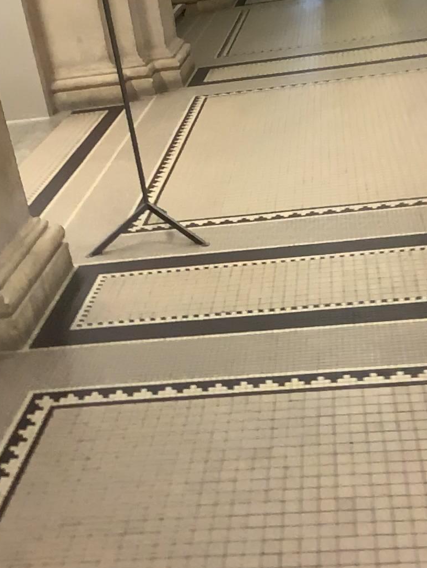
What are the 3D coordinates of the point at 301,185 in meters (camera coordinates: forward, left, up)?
(4.21, -0.42, 0.48)

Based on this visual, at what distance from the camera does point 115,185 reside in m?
4.69

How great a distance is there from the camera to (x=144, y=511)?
2.24m

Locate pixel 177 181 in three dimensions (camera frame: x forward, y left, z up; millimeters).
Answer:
(4523, 186, 532)

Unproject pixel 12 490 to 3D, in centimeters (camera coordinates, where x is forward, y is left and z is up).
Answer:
(241, 55, -56)

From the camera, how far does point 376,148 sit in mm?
4479

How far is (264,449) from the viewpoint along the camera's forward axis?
7.86 feet

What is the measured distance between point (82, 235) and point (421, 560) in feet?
8.39

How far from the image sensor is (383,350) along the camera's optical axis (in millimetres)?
2707

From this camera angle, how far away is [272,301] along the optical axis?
3173 mm

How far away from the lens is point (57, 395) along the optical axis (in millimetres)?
2832

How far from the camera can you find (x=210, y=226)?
393cm

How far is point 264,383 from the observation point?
8.89 ft
